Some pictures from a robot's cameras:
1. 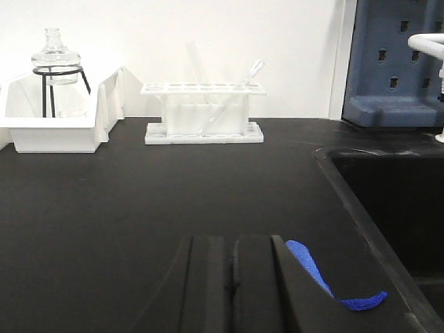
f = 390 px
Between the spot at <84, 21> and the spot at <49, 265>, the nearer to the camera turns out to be the spot at <49, 265>.
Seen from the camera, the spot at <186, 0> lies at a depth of 77.1 cm.
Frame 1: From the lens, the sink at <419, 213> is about 72.9 cm away.
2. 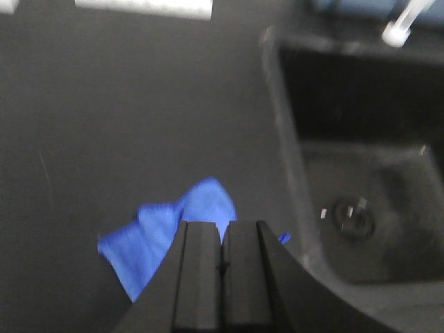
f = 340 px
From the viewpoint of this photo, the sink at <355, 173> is 82.1 cm away.
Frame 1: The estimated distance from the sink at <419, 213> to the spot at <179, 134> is 47.5 cm.
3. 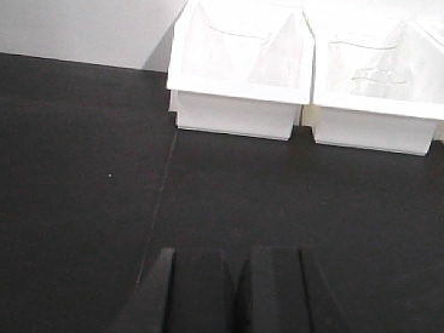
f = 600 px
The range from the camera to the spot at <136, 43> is 84.8 cm.
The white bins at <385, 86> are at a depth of 73.3 cm.
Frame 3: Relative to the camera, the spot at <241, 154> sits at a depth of 62.8 cm.
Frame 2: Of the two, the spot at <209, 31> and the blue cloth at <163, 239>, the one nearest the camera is the blue cloth at <163, 239>.
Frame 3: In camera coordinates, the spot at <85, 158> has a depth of 58.3 cm.
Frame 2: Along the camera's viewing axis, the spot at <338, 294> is 36.6 cm out.
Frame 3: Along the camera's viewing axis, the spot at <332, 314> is 9.5 cm out.
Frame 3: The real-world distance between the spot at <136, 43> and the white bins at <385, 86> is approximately 35.0 cm.
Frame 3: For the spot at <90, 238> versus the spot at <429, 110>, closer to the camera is the spot at <90, 238>.
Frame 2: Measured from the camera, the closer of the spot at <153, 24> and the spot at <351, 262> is the spot at <153, 24>.
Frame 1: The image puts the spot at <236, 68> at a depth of 83.6 cm.
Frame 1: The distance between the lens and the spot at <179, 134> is 74.5 cm.
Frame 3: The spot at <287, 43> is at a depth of 72.4 cm.
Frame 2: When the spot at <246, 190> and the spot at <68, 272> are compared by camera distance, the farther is the spot at <246, 190>.
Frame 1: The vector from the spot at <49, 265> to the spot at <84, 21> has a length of 54.9 cm.
